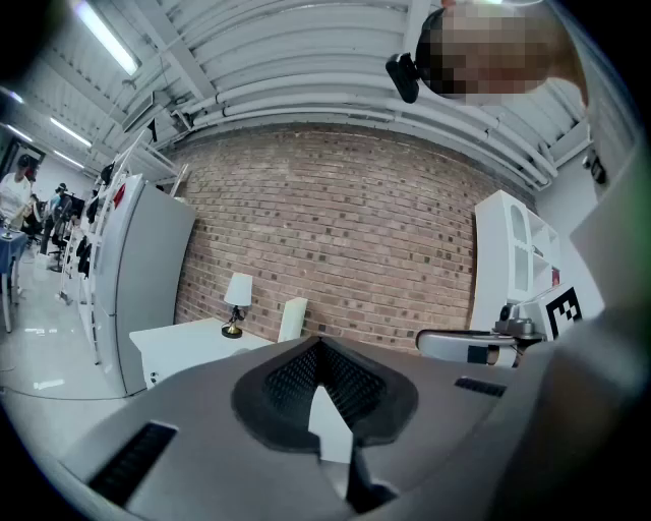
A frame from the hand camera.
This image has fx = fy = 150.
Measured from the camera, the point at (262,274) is 97.8 centimetres away.
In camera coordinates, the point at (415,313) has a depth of 85.3 centimetres.
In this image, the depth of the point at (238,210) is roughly 107.8 centimetres.
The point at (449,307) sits 83.6 centimetres from the camera.
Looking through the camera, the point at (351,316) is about 88.7 centimetres away.
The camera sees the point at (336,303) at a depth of 90.7 centimetres.
